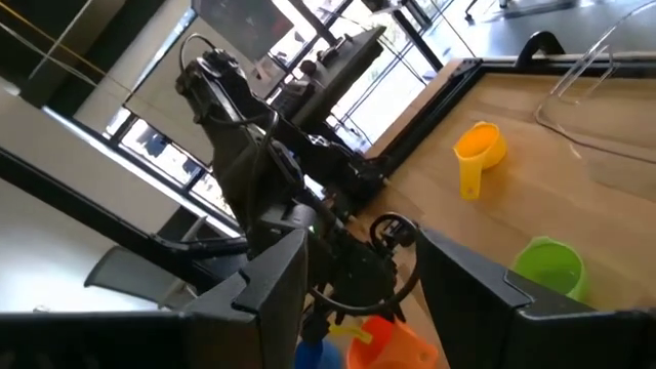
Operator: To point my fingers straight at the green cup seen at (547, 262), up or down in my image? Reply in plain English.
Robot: Per the wrist feed, pointing the jaws at the green cup seen at (547, 262) needs a move down.
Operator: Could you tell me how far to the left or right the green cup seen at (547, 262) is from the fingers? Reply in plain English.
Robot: The lateral move that lines the hand up with the green cup seen at (547, 262) is 21.1 cm right.
